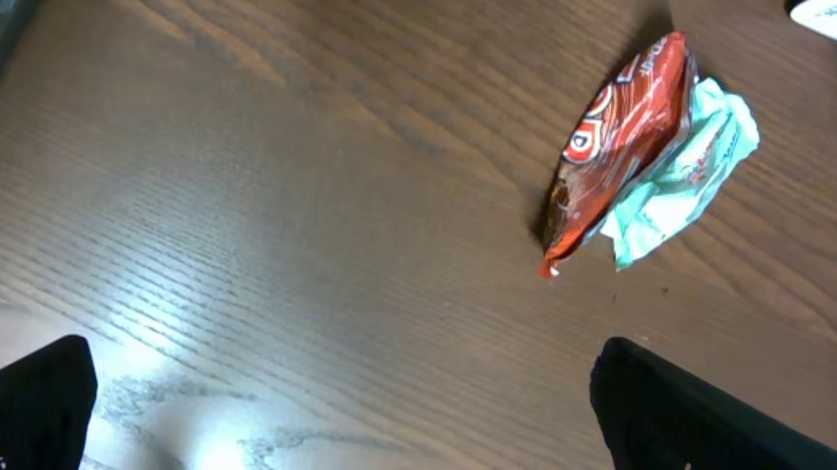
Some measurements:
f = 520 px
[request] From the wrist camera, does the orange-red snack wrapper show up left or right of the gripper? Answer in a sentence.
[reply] Measured against the claw, the orange-red snack wrapper lies right.
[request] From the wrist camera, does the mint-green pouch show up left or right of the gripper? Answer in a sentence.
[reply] Measured against the claw, the mint-green pouch lies right.
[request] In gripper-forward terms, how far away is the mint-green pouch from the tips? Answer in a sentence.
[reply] The gripper's remaining advance to be level with the mint-green pouch is 7.7 inches.
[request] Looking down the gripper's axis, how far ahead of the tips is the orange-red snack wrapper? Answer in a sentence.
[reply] Along the gripper's pointing direction, the orange-red snack wrapper lies ahead of the fingertips by 8.8 inches.
